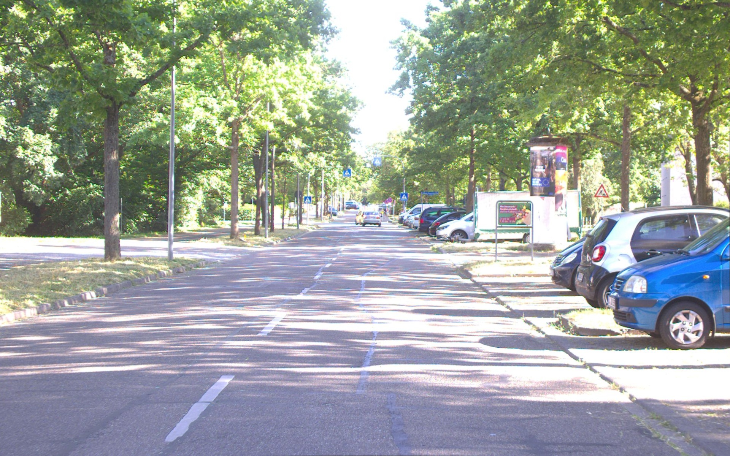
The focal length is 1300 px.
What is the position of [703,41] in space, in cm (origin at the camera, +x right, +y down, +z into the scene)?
(831, -442, 3178)

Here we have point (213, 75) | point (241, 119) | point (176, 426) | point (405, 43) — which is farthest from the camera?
point (241, 119)

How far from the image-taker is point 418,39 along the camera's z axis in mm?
63132

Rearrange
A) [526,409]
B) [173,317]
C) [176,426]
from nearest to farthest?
[176,426]
[526,409]
[173,317]

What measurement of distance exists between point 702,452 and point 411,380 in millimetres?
3747

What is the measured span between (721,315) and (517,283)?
45.8ft

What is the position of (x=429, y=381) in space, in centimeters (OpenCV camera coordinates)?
(60, 140, 1164)

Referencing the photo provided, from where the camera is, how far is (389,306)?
20556 millimetres

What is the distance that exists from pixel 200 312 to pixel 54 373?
22.7 feet

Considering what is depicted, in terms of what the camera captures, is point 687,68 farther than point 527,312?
Yes

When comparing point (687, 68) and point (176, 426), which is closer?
point (176, 426)

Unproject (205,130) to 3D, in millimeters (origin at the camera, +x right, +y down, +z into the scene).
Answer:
(-7006, -4108, 57998)

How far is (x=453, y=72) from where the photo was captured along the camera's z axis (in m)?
63.6

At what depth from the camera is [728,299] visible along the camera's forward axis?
1401cm

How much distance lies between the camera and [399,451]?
8.17m

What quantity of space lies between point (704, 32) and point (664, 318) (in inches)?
748

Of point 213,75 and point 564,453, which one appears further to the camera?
point 213,75

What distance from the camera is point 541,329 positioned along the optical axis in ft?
55.9

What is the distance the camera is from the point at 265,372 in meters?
12.2

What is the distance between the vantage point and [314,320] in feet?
57.7

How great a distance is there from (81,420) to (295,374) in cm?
296

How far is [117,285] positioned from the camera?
2655cm

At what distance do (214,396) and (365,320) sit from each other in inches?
286
